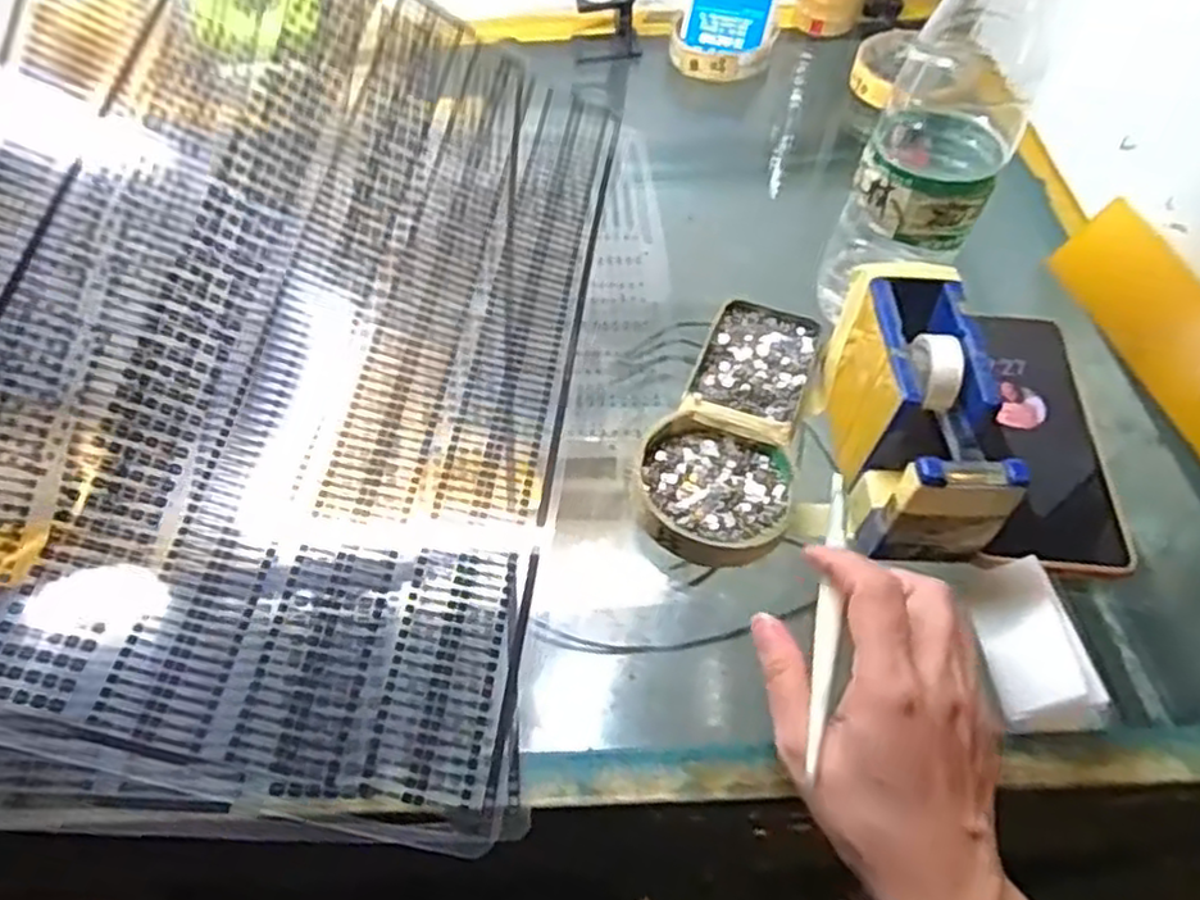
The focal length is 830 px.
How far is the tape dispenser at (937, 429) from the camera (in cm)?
40.4
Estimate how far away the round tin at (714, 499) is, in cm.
42.3
